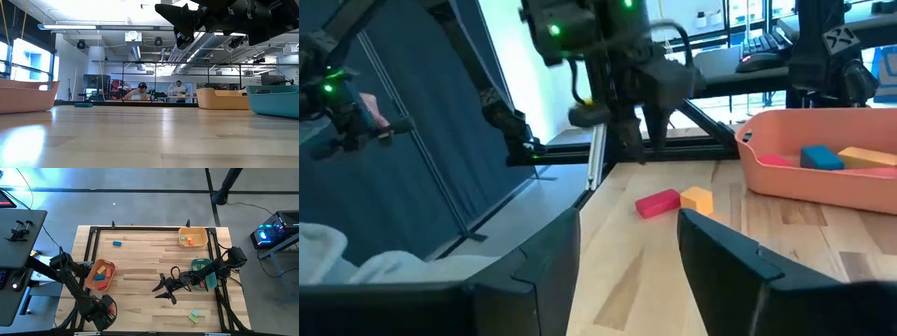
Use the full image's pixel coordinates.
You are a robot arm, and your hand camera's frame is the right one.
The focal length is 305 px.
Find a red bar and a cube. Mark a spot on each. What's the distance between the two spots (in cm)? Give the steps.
Red bar: at (657, 203), depth ≈ 41.4 cm
Cube: at (697, 199), depth ≈ 37.7 cm
Difference across the image ≈ 4.5 cm
Depth difference = 41.4 - 37.7 = 3.7 cm
Distance = √(difference across the image² + depth difference²) = √(4.5² + 3.7²) = 5.8 cm
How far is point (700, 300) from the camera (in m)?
0.09
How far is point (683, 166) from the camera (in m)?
0.54
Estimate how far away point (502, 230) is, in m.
2.17
